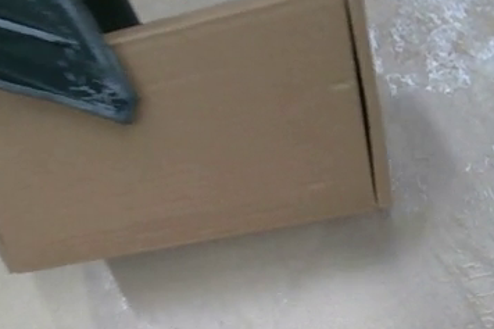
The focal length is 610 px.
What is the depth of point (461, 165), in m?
0.285
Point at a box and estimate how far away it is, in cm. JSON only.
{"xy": [247, 154], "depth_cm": 24.3}
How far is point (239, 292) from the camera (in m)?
0.311
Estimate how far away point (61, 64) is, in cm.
22.8
